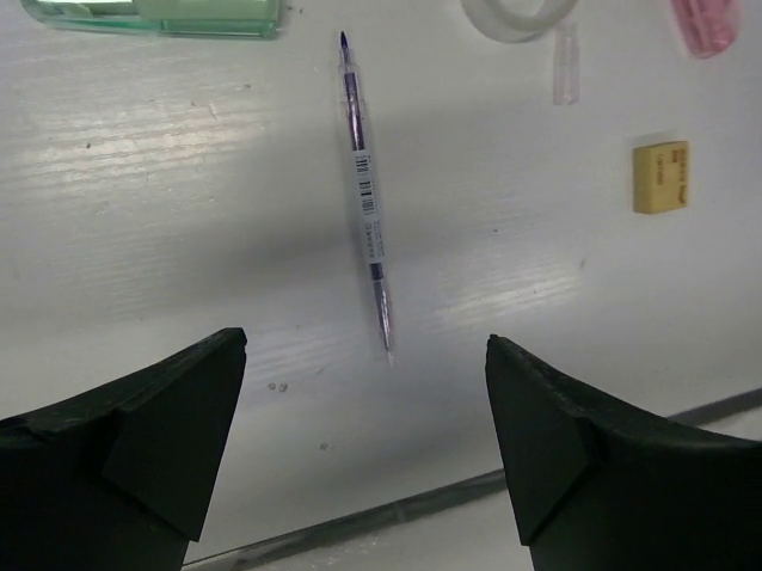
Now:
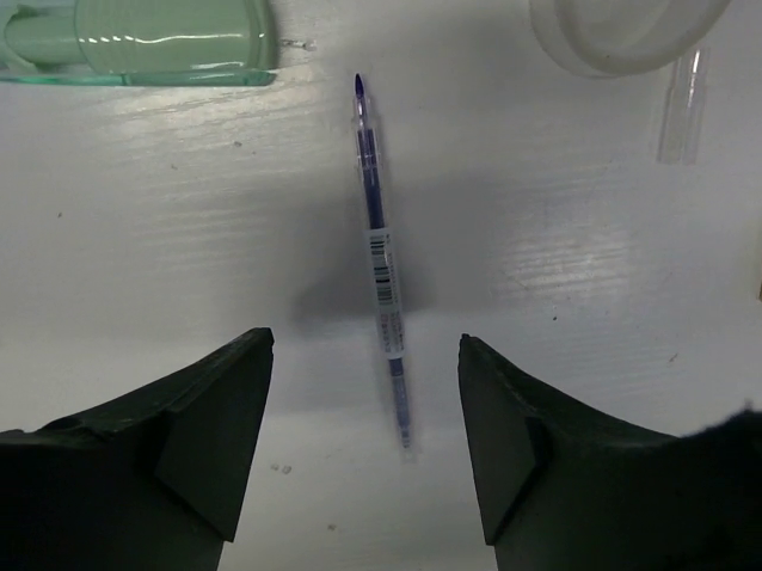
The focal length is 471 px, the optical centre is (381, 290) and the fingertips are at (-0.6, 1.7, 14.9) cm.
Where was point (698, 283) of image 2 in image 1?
[592, 199]
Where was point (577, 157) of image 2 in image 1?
[498, 101]
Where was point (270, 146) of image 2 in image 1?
[273, 88]
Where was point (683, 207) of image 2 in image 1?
[574, 139]
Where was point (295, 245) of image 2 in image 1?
[294, 170]
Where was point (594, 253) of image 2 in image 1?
[516, 177]
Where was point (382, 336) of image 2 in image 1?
[367, 244]
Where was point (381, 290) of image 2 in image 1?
[365, 202]
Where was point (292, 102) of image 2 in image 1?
[291, 54]
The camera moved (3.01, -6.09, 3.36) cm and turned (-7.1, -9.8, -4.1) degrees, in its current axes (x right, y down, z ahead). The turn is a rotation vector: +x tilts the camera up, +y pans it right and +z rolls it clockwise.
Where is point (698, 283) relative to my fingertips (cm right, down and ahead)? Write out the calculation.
Match in image 1: (592, 199)
Lens distortion: small
Without the rotation = (592, 199) rotated by (7.1, 9.8, 4.1) degrees = (717, 144)
Disparity in y = 144 - 283 = -139 px
Pixels from centre = 144 - 290 = -146 px
Depth = (focal length · move down - pixels from centre · move ahead) / disparity = (471 · (-6.09) - (-146) · 3.36) / (-139) = (-2868.39 - (-490.56)) / (-139) = -2377.83 / (-139) = 17.1 cm
Right of the camera ≈ 11.7 cm
Down from the camera ≈ -0.3 cm
Offset = (right, down, depth) - fingertips = (11.7, -0.3, 17.1) - (-0.6, 1.7, 14.9) = (12.3, -2.0, 2.2) cm
Between the fingers? no
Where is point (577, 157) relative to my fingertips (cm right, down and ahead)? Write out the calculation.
Match in image 1: (498, 101)
Lens distortion: small
Without the rotation = (498, 101) rotated by (7.1, 9.8, 4.1) degrees = (616, 27)
Disparity in y = 27 - 157 = -130 px
Pixels from centre = 27 - 290 = -263 px
Depth = (focal length · move down - pixels from centre · move ahead) / disparity = (471 · (-6.09) - (-263) · 3.36) / (-130) = (-2868.39 - (-883.68)) / (-130) = -1984.71 / (-130) = 15.3 cm
Right of the camera = (x - centre x) · depth / focal length = (577 - 381) · 15.3 / 471 = 6.4 cm
Down from the camera = (y - centre y) · depth / focal length = (157 - 290) · 15.3 / 471 = -4.3 cm
Offset = (right, down, depth) - fingertips = (6.4, -4.3, 15.3) - (-0.6, 1.7, 14.9) = (7.0, -6.0, 0.4) cm
Between the fingers? no
